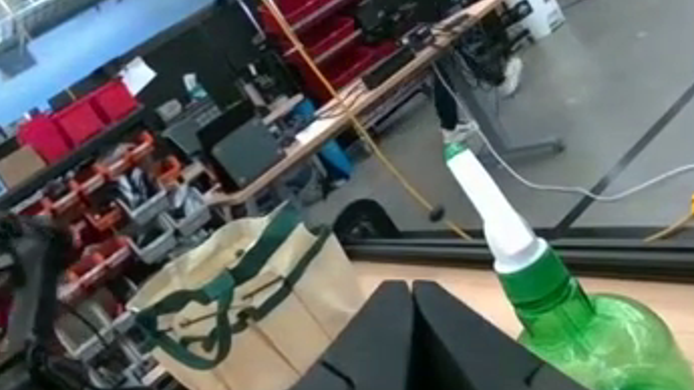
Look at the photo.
In the wrist camera image, what side-to-side and up-down translation aligns the tool tip with the bag near column 246, row 308, in millimeters?
Answer:
Left by 90 millimeters; down by 219 millimeters.
How big is the gap between the gripper tips and the green spray bottle near column 594, row 332, in millimeters?
Answer:
Roughly 237 millimeters.
I need the approach-axis distance from the fingertips to the bag near column 246, row 308. [millimeters]
Answer:
Roughly 374 millimeters.
